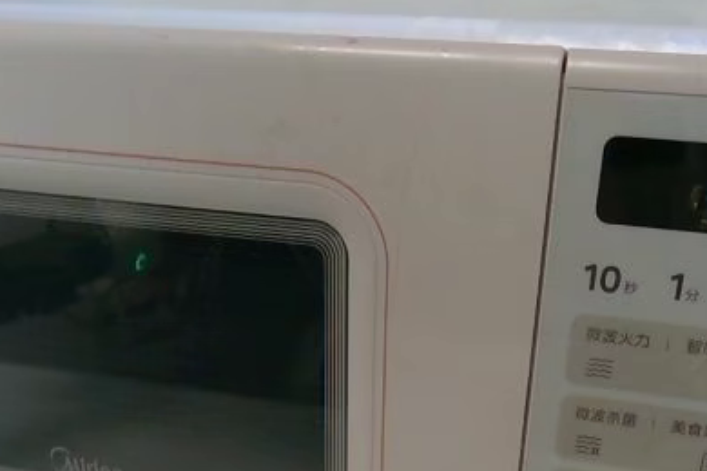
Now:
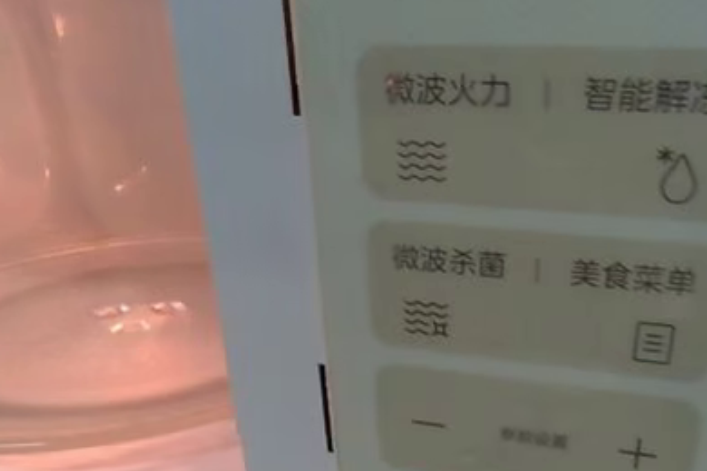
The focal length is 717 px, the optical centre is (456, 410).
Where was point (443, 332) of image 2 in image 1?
[596, 453]
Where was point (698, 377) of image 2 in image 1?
out of view
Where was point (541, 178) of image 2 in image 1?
[660, 381]
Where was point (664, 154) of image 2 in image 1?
out of view
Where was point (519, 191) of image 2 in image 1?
[648, 386]
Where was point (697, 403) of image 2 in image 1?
out of view
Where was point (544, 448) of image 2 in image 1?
out of view
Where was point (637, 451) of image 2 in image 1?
out of view
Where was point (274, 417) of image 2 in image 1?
out of view
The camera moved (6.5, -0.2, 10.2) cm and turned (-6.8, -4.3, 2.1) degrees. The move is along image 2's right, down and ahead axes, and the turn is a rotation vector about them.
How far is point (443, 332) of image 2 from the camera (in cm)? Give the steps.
Same point in image 1: (596, 453)
Lens distortion: small
With the camera's turn undone = (596, 453) rotated by (6.8, 4.3, -2.1) degrees = (653, 362)
Parallax in x = 653 − 443 = 210 px
Pixels from centre = 653 − 456 = 197 px
Depth = (focal length × move right − pixels from centre × move ahead) ÷ parallax = (717 × 6.5 − 197 × 10.2) ÷ 210 = (4660.5 − 2009.4) ÷ 210 = 2651.1 ÷ 210 = 12.6 cm
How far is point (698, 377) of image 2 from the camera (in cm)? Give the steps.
Same point in image 1: out of view, so can't triangulate
Estimated depth ≈ 11.6 cm
